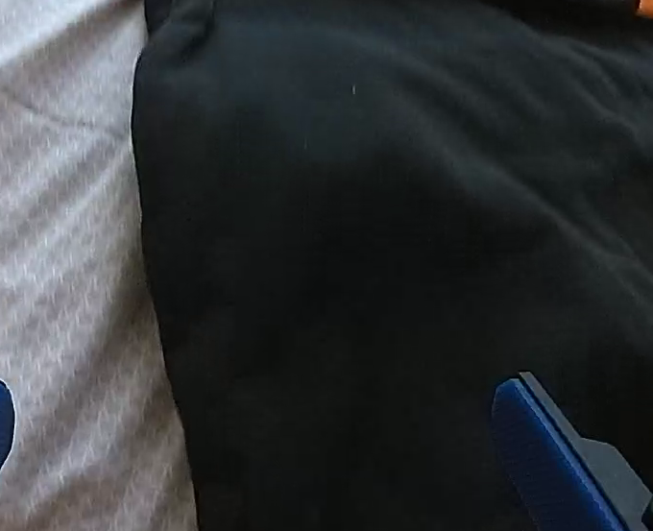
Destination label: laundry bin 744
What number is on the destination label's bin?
Bin 744
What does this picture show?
A piece of black fabric lies on a light, patterned cloth, with blue parts of what looks like a gripper at the lower edges.
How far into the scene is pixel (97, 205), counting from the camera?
Around 15.6 cm.
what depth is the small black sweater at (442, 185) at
Maybe 17.0 cm.
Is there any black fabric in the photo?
Yes, there is black fabric in the photo.
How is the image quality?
The picture is somewhat soft, and the dark area shows little detail.
